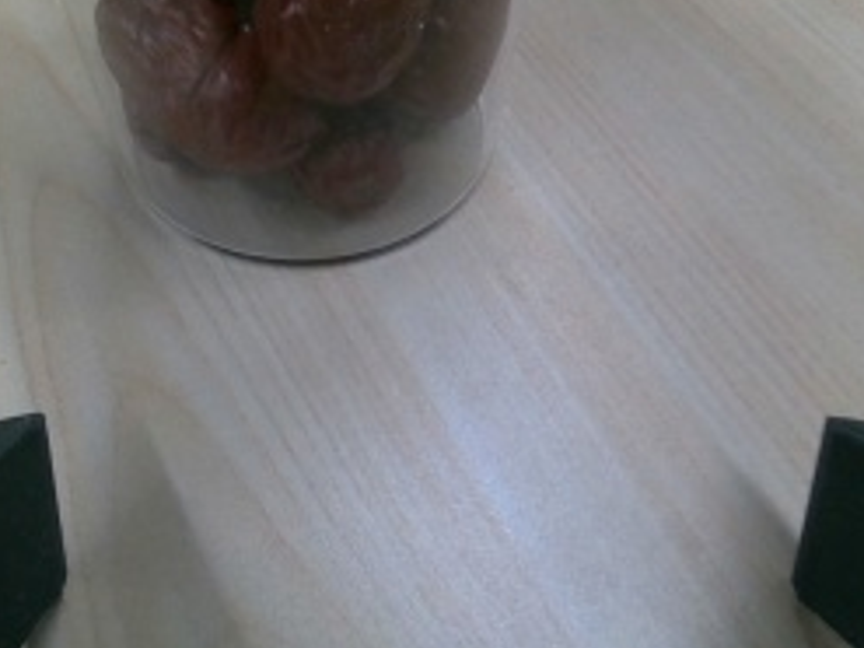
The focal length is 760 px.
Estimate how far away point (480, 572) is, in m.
0.097
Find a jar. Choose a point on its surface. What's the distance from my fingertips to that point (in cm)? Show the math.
Where the fingertips would meet: pixel (419, 439), depth ≈ 11.2 cm
Jar: pixel (302, 78), depth ≈ 9.2 cm
Ahead = object depth - fingertip depth = 9.2 - 11.2 = -2.0 cm
Right of the fingertips ≈ -1.6 cm
Down from the fingertips ≈ -4.5 cm
Total distance = √(ahead² + right² + down²) = √((-2.0)² + (-1.6)² + (-4.5)²) = 5.2 cm
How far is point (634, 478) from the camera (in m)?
0.102
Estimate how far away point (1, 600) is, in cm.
7.2
